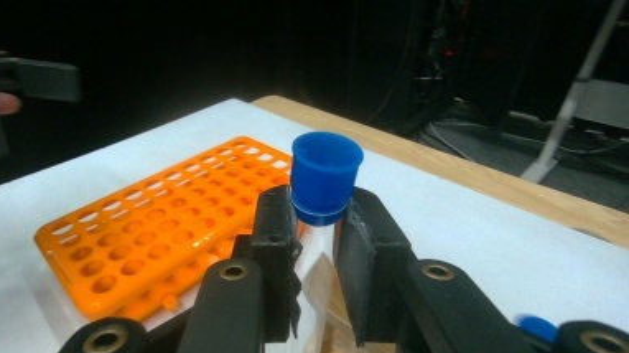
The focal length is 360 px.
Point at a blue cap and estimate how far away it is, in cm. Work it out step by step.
Position in the image: (326, 154)
Edge pixels: (323, 225), (328, 133)
Apparent size = √((328 − 323)² + (225 − 133)²) = 92 px
Physical size ≈ 2.0 cm
Depth = focal length × physical size / apparent size = 360 × 2.0 / 92 = 7.8 cm
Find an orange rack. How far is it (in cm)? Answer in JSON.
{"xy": [130, 249], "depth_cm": 28.6}
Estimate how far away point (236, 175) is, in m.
0.374
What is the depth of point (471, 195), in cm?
40.1
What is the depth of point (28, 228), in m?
0.386
